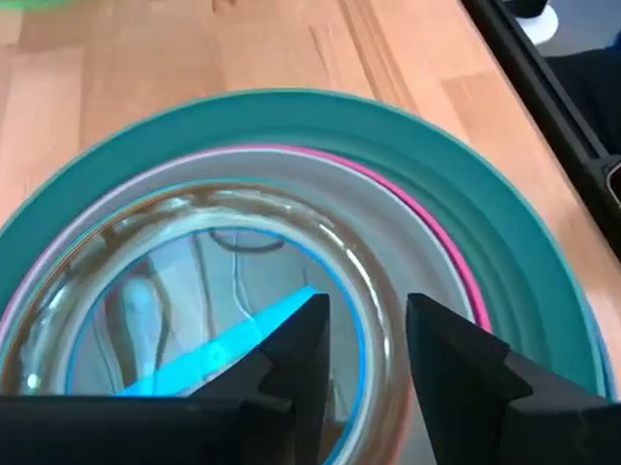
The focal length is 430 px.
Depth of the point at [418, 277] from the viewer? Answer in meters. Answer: That's 0.183 m.
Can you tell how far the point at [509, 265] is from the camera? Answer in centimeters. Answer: 19.3 cm or so.
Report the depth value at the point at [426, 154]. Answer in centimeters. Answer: 21.9 cm.
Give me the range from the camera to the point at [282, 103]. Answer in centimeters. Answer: 22.7 cm from the camera.
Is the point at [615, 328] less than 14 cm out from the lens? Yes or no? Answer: No.
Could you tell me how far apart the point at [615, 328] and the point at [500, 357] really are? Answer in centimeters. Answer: Just about 18.2 cm.
